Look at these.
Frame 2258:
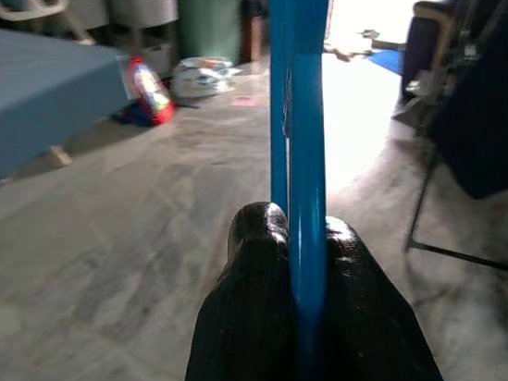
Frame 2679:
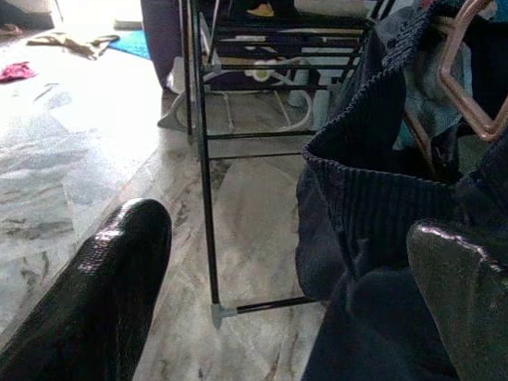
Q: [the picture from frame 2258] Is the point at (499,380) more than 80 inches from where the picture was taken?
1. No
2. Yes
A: 1. No
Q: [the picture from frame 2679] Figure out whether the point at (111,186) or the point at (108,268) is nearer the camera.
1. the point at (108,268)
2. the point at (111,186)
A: 1. the point at (108,268)
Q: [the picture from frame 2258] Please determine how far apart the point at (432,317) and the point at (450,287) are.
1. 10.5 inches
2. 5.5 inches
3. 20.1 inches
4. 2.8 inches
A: 2. 5.5 inches
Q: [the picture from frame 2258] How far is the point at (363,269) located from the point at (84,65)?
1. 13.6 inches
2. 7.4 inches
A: 1. 13.6 inches
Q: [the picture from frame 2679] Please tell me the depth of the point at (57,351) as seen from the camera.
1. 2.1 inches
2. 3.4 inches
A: 1. 2.1 inches
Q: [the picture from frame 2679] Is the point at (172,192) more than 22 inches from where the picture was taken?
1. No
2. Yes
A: 2. Yes
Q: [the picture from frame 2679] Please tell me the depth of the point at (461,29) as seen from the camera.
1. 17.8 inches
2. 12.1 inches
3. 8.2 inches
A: 3. 8.2 inches
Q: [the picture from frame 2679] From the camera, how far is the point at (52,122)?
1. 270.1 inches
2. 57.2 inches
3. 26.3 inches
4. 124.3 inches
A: 2. 57.2 inches
